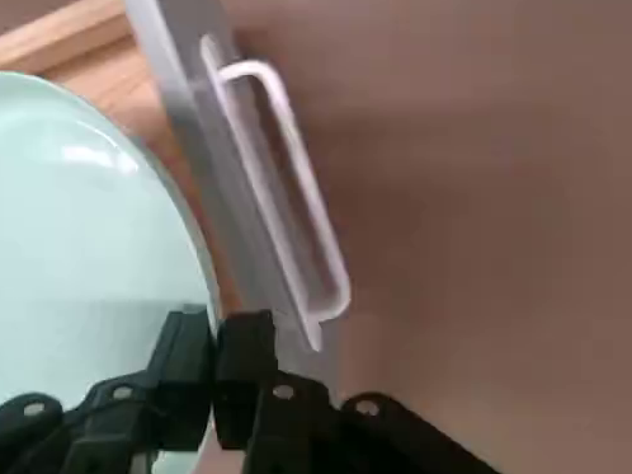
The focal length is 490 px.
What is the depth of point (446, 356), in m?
0.58
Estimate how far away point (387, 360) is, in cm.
59.9
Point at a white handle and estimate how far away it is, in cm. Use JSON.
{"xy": [314, 315], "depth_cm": 30.6}
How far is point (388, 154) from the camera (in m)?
0.53
